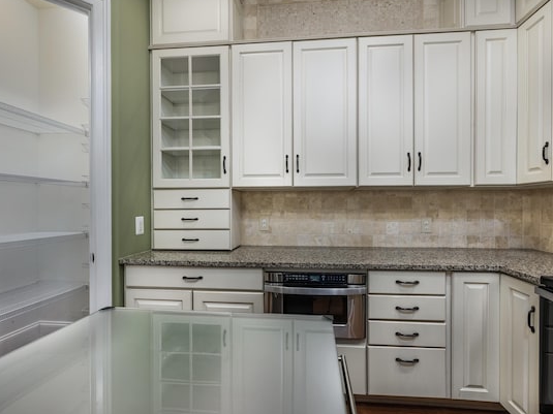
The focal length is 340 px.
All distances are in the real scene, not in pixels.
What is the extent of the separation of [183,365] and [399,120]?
83.2 inches

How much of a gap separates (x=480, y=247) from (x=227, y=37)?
8.10 ft

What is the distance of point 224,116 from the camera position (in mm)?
2476

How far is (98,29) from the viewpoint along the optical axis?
202 cm

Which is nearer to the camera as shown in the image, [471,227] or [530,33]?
[530,33]

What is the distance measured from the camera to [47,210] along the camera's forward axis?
203 centimetres

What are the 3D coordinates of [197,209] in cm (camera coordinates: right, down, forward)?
(-59, 2, 251)

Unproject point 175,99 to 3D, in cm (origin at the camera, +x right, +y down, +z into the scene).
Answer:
(-79, -84, 263)

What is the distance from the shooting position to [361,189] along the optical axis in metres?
2.68

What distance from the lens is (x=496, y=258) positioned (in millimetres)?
2196

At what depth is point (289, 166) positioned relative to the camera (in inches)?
95.8

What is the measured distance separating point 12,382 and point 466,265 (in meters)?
2.12

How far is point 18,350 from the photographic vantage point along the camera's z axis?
3.08 ft

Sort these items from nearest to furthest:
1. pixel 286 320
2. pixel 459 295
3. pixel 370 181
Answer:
pixel 286 320 → pixel 459 295 → pixel 370 181

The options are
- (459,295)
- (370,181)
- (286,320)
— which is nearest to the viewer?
(286,320)

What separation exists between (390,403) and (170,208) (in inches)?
78.4

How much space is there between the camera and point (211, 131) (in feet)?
8.48

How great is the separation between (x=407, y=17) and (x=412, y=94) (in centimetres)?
84

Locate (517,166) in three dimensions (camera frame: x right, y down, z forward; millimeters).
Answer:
(1603, -269, 2275)

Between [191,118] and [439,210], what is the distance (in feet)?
6.70

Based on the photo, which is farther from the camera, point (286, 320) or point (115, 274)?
point (115, 274)

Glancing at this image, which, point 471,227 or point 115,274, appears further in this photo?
point 471,227

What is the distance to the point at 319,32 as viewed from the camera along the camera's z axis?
2.79 m
